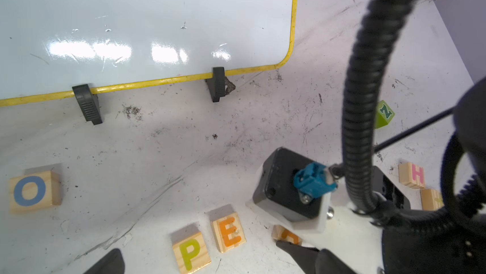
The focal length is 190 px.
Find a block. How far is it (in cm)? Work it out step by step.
Position in the image: (34, 190)
Opposite edges: (30, 174), (37, 209)
Apparent size = √((37 − 30)² + (209 − 174)²) = 36 px
Actual size ≈ 3.0 cm
Depth = focal length × actual size ÷ apparent size = 190 × 3.0 ÷ 36 = 15.8 cm
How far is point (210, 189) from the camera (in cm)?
22.0
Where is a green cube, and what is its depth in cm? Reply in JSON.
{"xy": [385, 113], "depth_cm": 29.9}
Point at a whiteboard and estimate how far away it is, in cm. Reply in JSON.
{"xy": [42, 38], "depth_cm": 16.6}
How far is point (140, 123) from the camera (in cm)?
22.0
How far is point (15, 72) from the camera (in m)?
0.168
